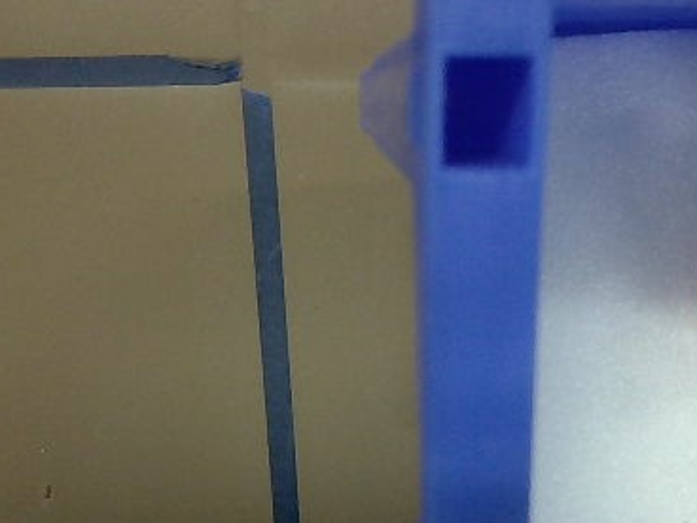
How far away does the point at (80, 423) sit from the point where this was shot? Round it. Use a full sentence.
From the lens, the point at (80, 423) is about 0.34 m away.

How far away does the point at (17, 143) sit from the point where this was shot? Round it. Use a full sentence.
From the lens, the point at (17, 143) is about 0.32 m away.

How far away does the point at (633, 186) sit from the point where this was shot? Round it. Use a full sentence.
From the lens, the point at (633, 186) is about 0.24 m away.

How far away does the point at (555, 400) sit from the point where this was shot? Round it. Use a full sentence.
From the lens, the point at (555, 400) is about 0.26 m away.

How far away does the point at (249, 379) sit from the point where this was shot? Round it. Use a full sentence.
From the lens, the point at (249, 379) is about 0.33 m away.

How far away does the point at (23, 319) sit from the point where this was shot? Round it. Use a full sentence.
From the lens, the point at (23, 319) is about 0.33 m away.

